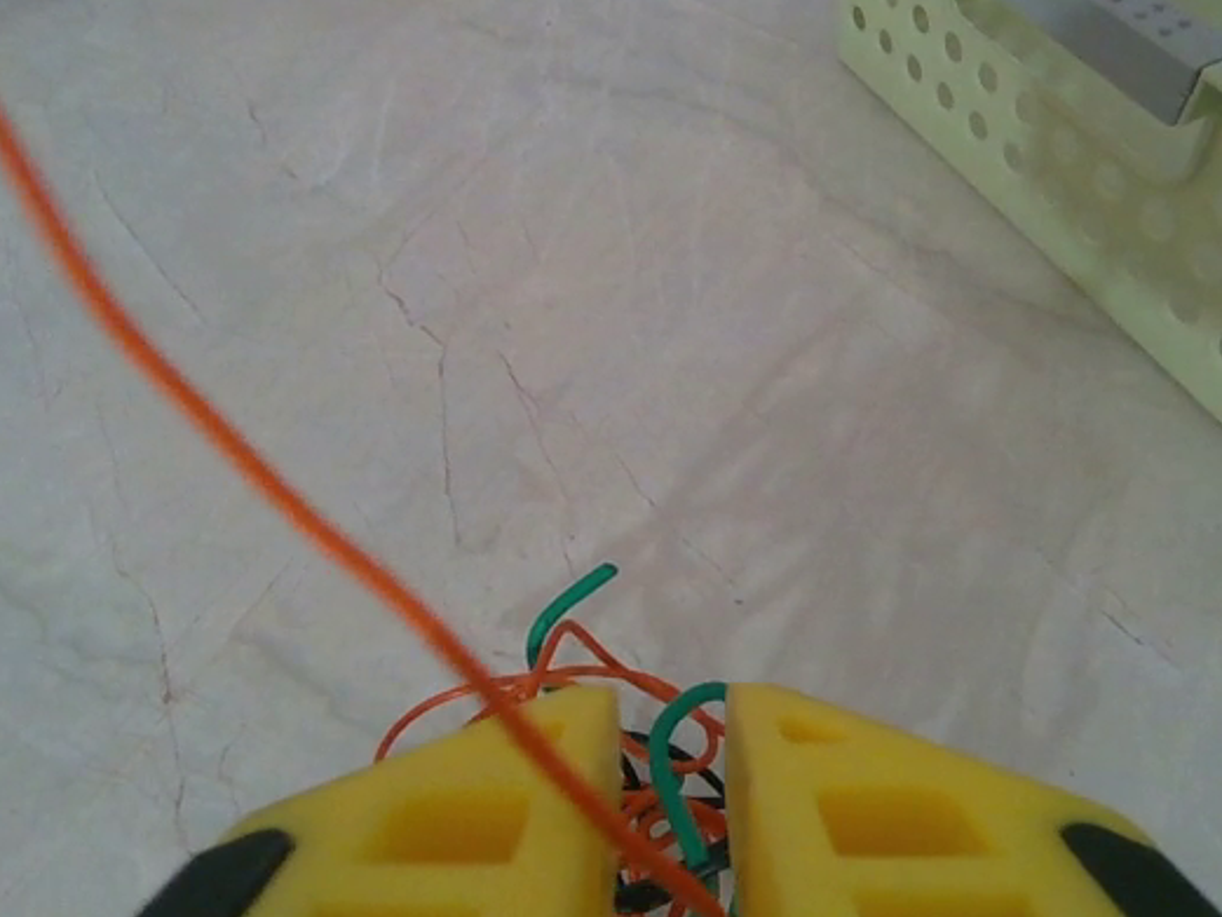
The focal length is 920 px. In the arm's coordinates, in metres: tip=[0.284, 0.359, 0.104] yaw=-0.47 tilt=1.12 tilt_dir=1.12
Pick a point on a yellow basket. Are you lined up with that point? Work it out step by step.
Yellow basket: at (1141, 19)
Spot straight below the gripper: (691, 891)
Offset right in the image ≈ 0.088 m
Offset up in the image ≈ 0.127 m
Image right, in the arm's axes = (cos(yaw), sin(yaw)) = (cos(-0.47), sin(-0.47)) = (0.892, -0.453)
Image up, in the arm's axes = (-sin(yaw), cos(yaw)) = (0.453, 0.892)
Move = offset right · image right + offset up · image up = 0.088 · (0.892, -0.453) + 0.127 · (0.453, 0.892) = (0.136, 0.073) m
New position = tip + move = (0.284, 0.359) + (0.136, 0.073) = (0.420, 0.432) m
Distance to move = √(0.136² + 0.073²) = 0.154 m
Lined up (within 0.02 m)? 0.154 ≥ 0.02, so no
